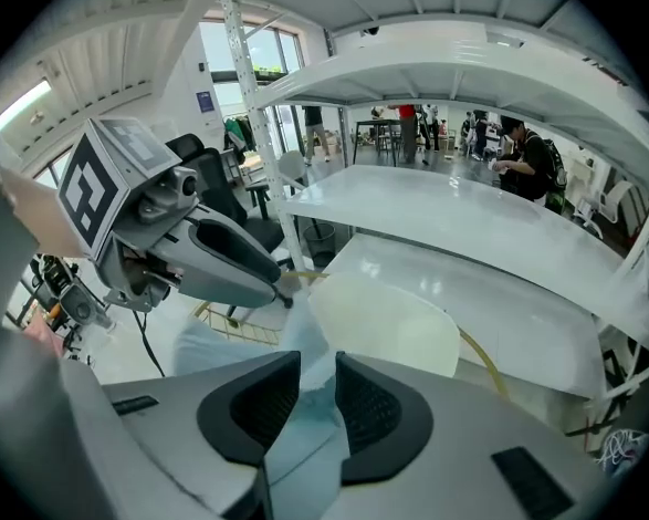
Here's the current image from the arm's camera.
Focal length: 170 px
Operator: Say the depth of point (470, 299).
Robot: Maybe 69.6 centimeters.
Operator: Estimate the distance that separates point (224, 158) and point (221, 250).
Robot: roughly 395.1 centimeters
Operator: Which sits further from the lens, point (224, 158) or point (221, 250)?
Robot: Point (224, 158), it's more distant.
Operator: Could you estimate how far point (384, 145) is from the camera?
Robot: It's roughly 320.2 centimeters from the lens.
Operator: Need to know how much deeper point (247, 141) is than point (357, 174).
Robot: By about 221.5 centimeters.
Operator: Estimate the camera's range to point (349, 220).
Robot: Somewhere near 48.9 centimeters.
Operator: How far would I have to move to get from point (349, 220) to point (357, 174) in a straight line?
Robot: I get 41.1 centimeters.
